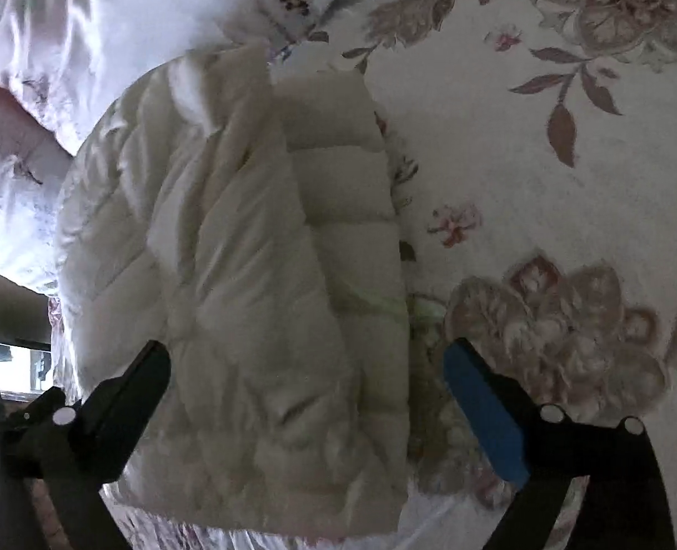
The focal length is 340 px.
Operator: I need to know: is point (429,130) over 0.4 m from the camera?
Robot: No.
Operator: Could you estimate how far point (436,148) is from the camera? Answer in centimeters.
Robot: 18.8
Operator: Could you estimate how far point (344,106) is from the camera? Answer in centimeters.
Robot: 17.7
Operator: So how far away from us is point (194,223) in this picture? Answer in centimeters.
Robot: 14.3
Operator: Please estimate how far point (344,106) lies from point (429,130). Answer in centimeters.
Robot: 5.5
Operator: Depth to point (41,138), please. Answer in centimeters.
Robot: 28.8
